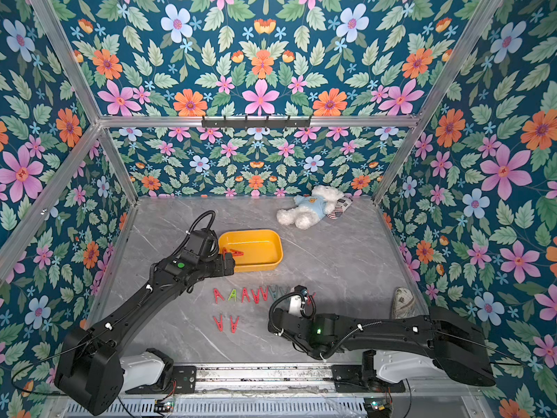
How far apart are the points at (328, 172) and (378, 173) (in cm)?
23.0
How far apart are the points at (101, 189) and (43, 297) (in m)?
0.449
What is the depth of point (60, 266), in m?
0.796
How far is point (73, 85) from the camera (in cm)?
83.0
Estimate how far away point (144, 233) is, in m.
1.100
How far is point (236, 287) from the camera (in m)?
0.944
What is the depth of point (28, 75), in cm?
67.1
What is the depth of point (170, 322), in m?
0.868
